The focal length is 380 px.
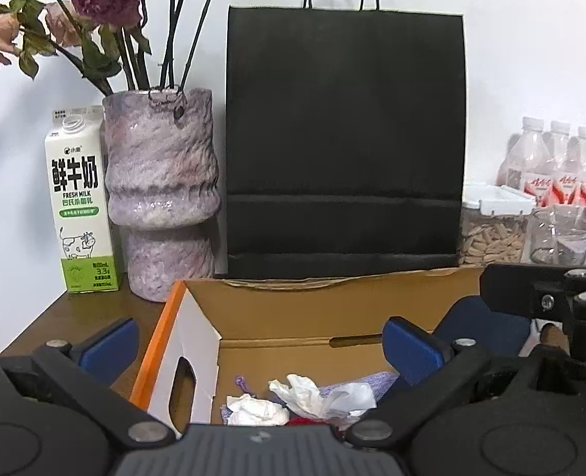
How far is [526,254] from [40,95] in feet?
2.366

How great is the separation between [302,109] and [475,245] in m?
0.254

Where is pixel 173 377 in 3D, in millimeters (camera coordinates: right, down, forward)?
(-76, 91, 228)

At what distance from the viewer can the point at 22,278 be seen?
553 millimetres

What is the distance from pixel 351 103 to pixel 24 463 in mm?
390

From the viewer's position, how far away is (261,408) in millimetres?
234

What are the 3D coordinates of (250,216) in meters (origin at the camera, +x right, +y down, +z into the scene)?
(-0.044, -0.023, 0.401)

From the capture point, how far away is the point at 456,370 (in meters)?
0.084

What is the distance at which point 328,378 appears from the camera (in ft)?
1.019

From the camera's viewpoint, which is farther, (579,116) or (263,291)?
(579,116)

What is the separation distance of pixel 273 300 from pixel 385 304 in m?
0.107

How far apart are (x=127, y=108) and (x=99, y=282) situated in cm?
22.8

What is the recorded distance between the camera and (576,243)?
43.2cm

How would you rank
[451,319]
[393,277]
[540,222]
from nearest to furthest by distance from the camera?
[451,319]
[393,277]
[540,222]

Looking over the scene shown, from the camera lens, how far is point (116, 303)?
1.400ft

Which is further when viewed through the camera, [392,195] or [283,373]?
[392,195]

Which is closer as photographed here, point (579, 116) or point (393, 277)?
point (393, 277)

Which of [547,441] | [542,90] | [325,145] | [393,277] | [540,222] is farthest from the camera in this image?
[542,90]

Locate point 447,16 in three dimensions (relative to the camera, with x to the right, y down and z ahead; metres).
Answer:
(0.168, -0.230, 0.330)

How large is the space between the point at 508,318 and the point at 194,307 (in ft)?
0.816

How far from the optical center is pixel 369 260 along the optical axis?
1.376 ft

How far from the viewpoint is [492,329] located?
8.77 inches

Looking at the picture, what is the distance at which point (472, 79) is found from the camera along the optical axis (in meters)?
0.465
